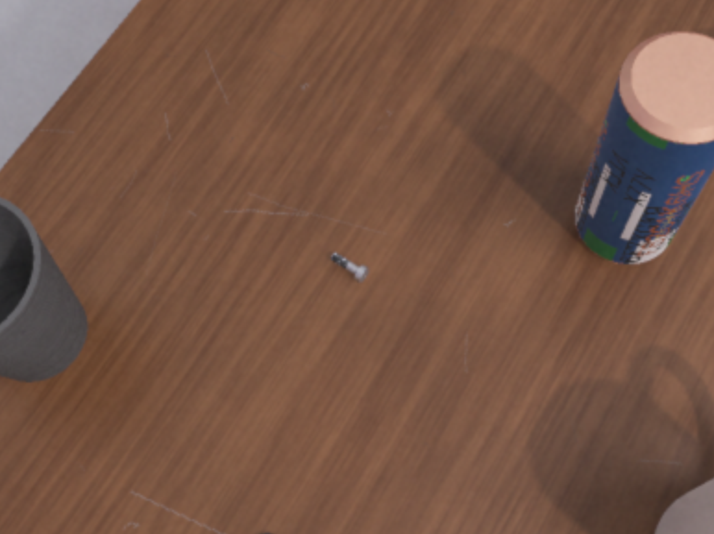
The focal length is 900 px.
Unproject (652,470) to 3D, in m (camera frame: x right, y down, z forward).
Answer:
(0.144, 0.099, 0.429)

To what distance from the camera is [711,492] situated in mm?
344

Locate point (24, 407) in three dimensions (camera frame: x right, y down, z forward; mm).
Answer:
(-171, 73, 469)

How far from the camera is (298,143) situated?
1.690ft

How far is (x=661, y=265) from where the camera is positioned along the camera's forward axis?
46.9 cm

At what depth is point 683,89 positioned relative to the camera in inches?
13.97

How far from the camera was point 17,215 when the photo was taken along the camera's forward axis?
16.15 inches

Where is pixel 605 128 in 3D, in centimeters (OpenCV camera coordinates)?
(10.9, -6.1, 39.1)

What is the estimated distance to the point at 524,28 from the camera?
1.746 feet

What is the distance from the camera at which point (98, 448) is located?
1.500ft

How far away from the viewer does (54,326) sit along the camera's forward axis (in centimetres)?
43.2

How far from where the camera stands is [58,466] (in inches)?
17.93
